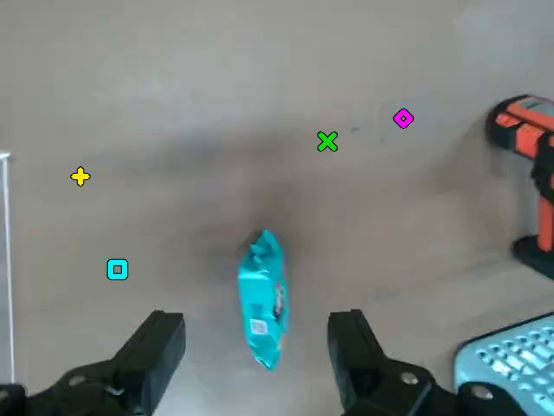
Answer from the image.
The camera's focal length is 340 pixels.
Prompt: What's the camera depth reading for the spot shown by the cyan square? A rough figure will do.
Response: 32 cm.

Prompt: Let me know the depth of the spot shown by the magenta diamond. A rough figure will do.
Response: 34 cm.

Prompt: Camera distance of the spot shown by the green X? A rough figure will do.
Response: 33 cm.

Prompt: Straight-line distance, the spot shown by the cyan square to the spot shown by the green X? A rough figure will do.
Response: 24 cm.

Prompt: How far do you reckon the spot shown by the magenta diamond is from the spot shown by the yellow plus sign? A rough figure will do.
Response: 31 cm.

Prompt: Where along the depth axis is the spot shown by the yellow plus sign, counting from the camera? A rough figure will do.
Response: 29 cm.

